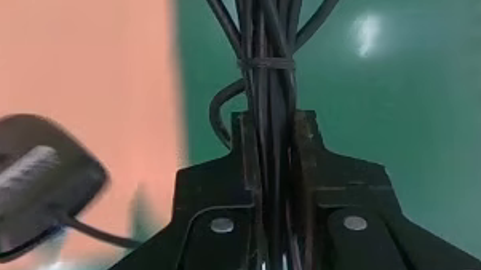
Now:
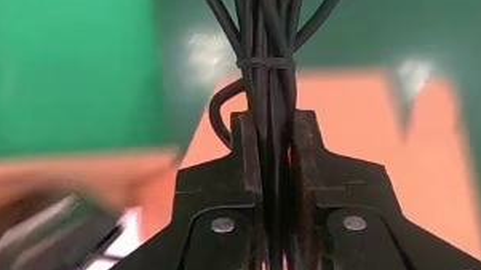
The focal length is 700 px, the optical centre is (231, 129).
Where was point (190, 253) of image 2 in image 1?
on the gripper
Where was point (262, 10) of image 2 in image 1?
on the gripper
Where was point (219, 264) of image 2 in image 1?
on the gripper
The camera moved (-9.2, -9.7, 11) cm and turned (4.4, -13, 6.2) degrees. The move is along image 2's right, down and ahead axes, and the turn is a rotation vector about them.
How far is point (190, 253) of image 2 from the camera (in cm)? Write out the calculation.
In image 1: it moves with the camera, so can't triangulate
Estimated depth ≈ 10.8 cm
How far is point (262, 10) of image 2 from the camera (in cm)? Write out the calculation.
In image 1: it moves with the camera, so can't triangulate
Estimated depth ≈ 14.2 cm
